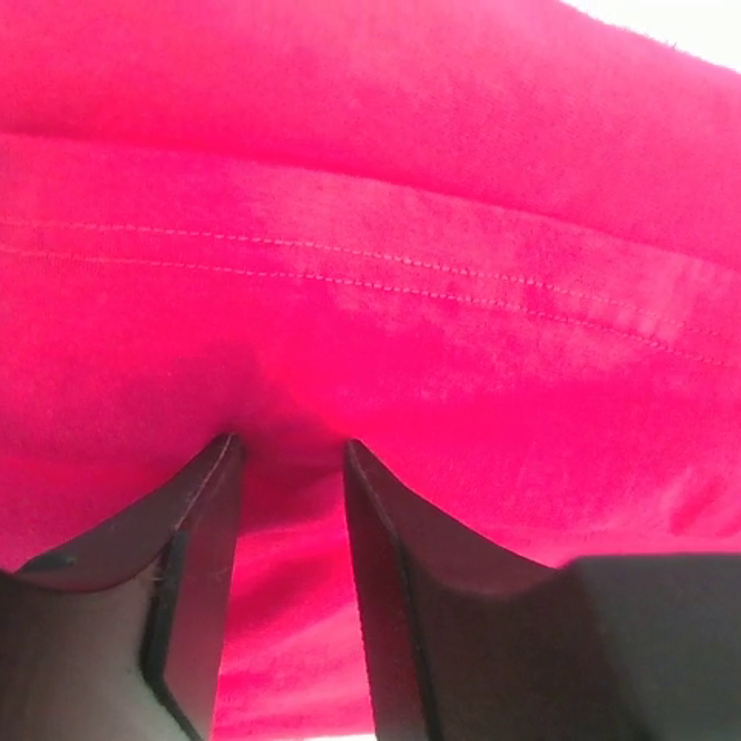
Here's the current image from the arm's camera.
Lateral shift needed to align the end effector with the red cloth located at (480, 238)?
right by 47 millimetres

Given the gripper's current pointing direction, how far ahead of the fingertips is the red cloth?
39 millimetres

